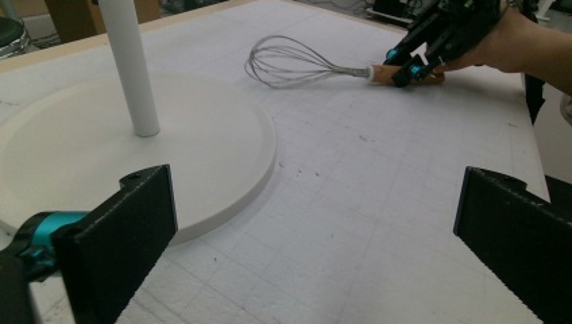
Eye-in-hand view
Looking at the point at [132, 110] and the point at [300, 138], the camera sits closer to the point at [132, 110].
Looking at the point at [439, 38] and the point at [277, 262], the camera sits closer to the point at [277, 262].
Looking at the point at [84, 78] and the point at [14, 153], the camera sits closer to the point at [14, 153].
